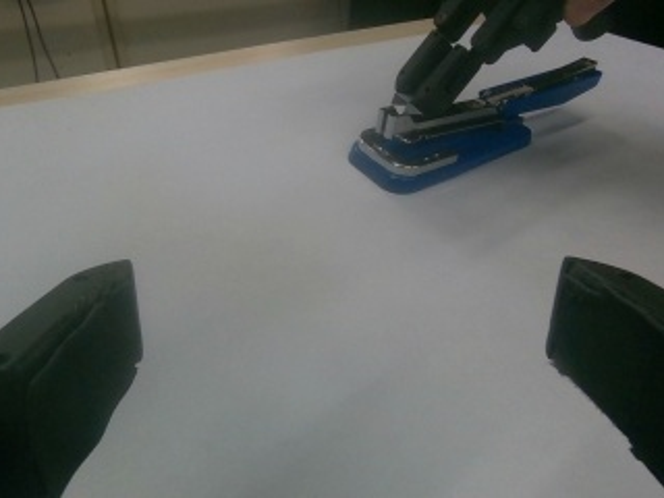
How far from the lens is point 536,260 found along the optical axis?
0.244m

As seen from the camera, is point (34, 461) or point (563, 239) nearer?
point (34, 461)

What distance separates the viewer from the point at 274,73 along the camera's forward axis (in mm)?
403

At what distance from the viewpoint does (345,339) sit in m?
0.195

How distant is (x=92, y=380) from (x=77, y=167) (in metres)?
0.247

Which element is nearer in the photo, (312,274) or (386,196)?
(312,274)

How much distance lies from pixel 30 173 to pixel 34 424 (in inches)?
10.33

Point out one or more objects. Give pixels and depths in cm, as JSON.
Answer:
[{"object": "stapler", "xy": [472, 129], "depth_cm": 30.6}]

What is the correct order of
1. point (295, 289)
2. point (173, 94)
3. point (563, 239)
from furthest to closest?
point (173, 94)
point (563, 239)
point (295, 289)

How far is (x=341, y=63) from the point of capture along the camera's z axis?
43.4cm

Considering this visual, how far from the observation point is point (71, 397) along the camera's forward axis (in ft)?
0.217

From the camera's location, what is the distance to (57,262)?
0.695 ft

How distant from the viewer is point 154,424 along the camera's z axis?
0.521 ft

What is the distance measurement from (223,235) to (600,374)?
0.623 ft

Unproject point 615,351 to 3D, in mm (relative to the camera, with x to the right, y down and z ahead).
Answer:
(47, 17, 78)

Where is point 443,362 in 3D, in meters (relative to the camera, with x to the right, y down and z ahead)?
(0.046, 0.047, 0.191)

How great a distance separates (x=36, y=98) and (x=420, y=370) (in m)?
0.402

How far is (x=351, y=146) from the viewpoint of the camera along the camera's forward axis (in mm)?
302
